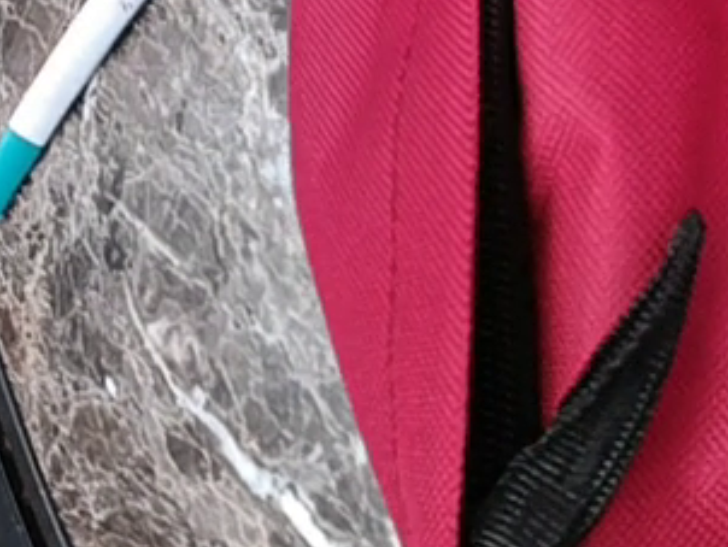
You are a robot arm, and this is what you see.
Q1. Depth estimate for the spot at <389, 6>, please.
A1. The spot at <389, 6> sits about 12.7 centimeters away.

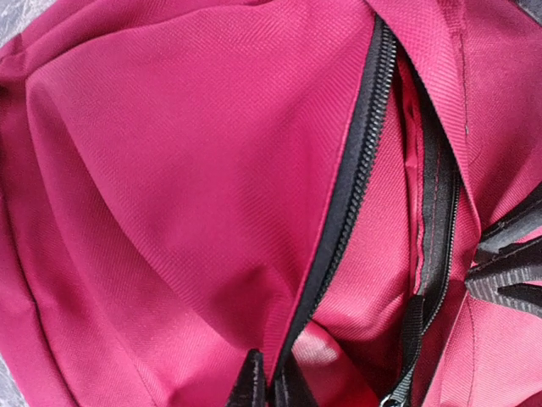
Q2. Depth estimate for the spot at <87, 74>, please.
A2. The spot at <87, 74> sits about 9.6 centimeters away.

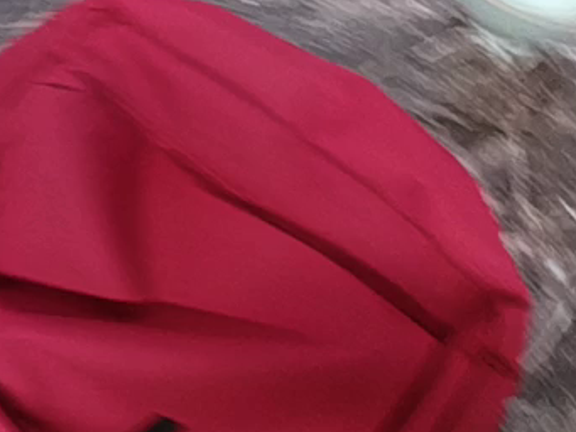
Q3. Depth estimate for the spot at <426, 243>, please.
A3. The spot at <426, 243> sits about 23.9 centimeters away.

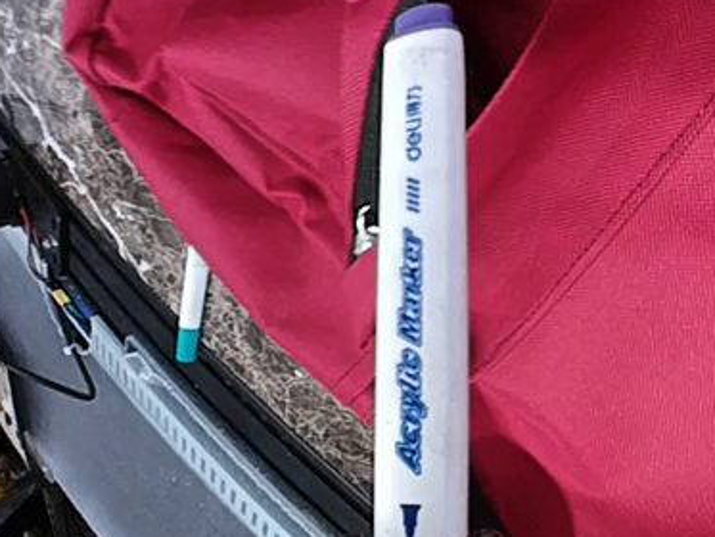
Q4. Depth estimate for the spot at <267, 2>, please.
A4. The spot at <267, 2> sits about 21.0 centimeters away.

